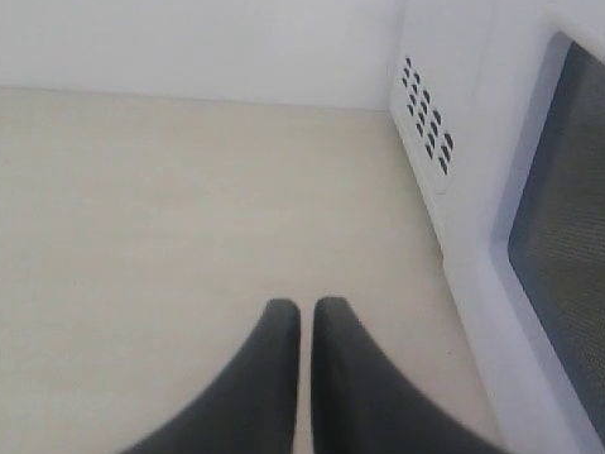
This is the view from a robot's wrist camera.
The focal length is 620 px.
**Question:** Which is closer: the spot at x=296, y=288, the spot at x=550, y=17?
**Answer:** The spot at x=550, y=17.

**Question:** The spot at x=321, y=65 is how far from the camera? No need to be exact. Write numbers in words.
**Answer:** Sixty-two centimetres.

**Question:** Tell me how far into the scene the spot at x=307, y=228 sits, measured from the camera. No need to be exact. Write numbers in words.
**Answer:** Forty-eight centimetres.

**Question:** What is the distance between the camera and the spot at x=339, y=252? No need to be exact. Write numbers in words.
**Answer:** Forty-six centimetres.

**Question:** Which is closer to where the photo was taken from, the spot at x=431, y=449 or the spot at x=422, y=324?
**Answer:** The spot at x=431, y=449.

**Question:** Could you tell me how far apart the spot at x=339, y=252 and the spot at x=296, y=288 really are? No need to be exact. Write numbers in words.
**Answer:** Five centimetres.

